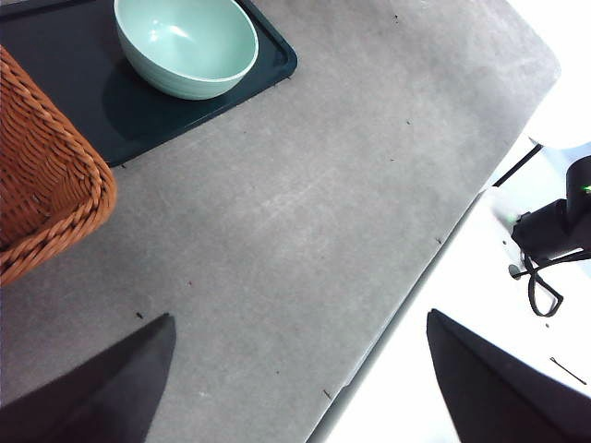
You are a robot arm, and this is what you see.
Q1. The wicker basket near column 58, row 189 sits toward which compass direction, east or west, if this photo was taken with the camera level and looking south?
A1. East.

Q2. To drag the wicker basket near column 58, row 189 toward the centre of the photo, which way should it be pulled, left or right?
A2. Right.

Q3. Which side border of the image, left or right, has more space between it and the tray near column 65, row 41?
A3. Right.

